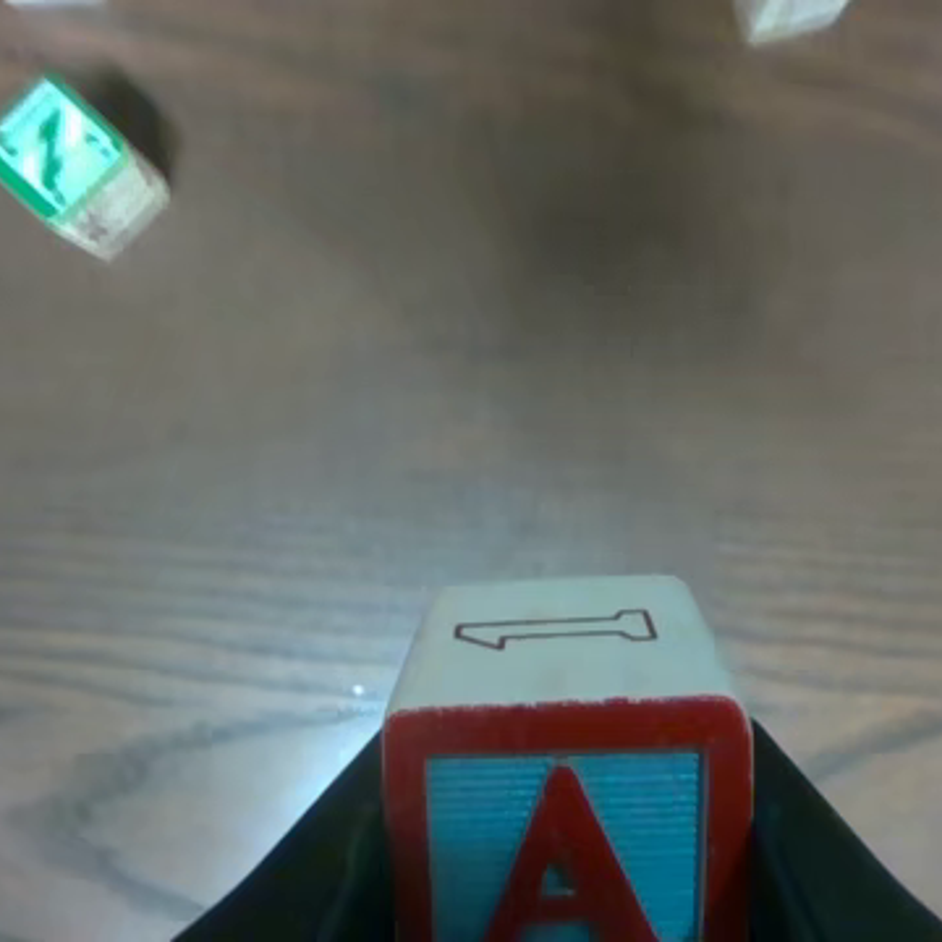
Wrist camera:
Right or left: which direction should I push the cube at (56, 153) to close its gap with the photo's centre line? right
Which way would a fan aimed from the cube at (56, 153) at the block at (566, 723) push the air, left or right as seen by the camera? right
